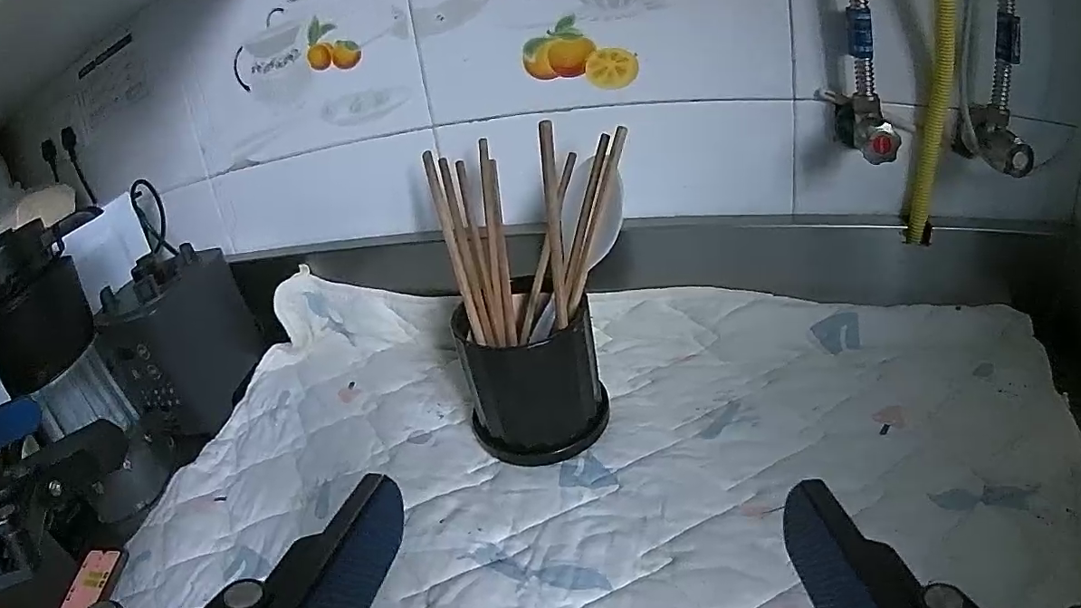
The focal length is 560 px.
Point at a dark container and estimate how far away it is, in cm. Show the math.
Position in the image: (540, 401)
Opposite edges: (470, 391), (596, 364)
Size in pixels = sqrt((596 - 470)**2 + (391 - 364)**2) = 129 px
Actual size ~ 9.6 cm
Depth = focal length * actual size / size in pixels = 560 * 9.6 / 129 = 41.7 cm
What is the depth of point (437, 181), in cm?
41.4
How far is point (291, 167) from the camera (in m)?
0.535
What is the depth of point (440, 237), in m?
0.538
